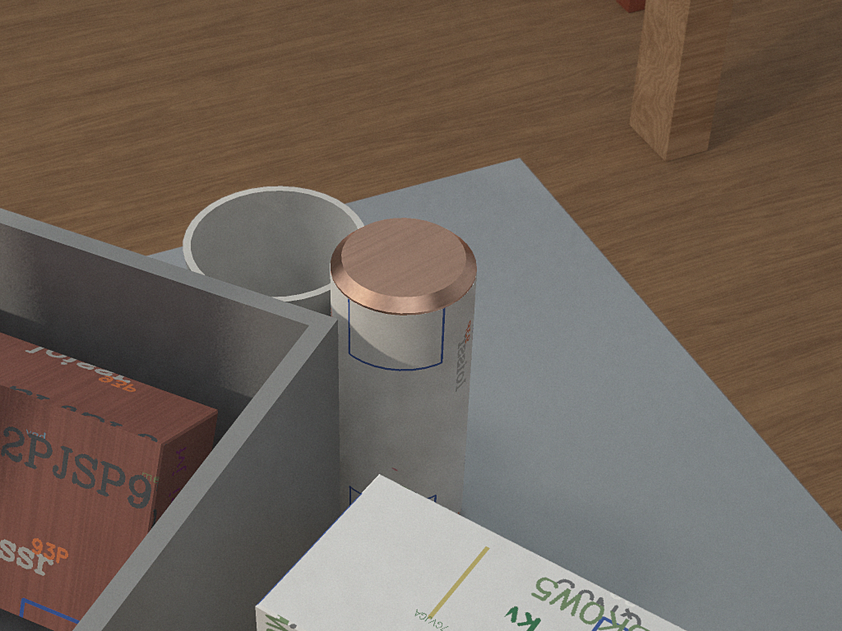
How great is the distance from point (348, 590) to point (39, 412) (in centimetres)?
17.9

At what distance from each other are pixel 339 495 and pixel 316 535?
0.020 m

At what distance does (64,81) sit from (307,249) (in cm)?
153.0

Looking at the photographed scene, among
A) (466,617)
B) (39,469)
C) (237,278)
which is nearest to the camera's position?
(466,617)

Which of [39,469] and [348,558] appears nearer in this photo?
[348,558]

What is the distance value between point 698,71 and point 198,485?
1.512 metres

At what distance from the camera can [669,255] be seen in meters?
1.868

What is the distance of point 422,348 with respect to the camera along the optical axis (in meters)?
0.572

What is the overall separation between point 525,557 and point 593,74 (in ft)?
5.776

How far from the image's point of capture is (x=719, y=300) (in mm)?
1810

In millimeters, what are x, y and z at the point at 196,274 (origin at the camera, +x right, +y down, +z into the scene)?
(-82, -15, 588)

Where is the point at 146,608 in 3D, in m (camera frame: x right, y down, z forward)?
(-0.084, 0.090, 0.492)

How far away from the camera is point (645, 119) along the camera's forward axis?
2.016 metres

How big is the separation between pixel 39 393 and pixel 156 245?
51.28 inches

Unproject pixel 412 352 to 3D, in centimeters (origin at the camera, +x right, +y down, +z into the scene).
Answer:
(-0.3, 1.3, 57.2)

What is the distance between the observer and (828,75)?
2165 mm

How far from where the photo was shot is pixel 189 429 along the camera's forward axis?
22.41 inches

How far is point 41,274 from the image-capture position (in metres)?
0.617

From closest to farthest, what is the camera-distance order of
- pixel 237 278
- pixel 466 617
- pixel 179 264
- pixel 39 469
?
pixel 466 617 < pixel 39 469 < pixel 237 278 < pixel 179 264

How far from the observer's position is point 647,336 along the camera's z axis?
749 millimetres

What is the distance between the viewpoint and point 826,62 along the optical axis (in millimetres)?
2190

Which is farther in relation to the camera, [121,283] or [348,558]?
[121,283]

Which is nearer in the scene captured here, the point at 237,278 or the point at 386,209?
the point at 237,278
